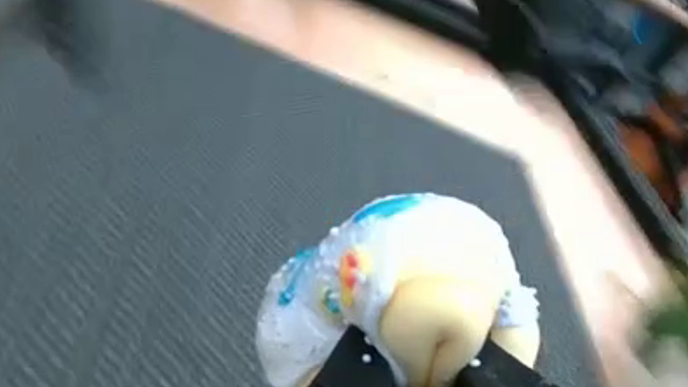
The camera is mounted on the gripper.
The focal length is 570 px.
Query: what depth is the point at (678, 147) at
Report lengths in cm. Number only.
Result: 252.7
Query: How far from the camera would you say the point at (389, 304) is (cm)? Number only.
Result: 8.8
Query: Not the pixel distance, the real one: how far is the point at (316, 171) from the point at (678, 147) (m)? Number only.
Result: 2.689
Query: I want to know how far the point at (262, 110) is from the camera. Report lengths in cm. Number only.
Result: 33.9
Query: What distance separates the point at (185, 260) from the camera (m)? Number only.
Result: 0.235
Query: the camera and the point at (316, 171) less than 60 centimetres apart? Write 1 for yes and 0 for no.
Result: 1
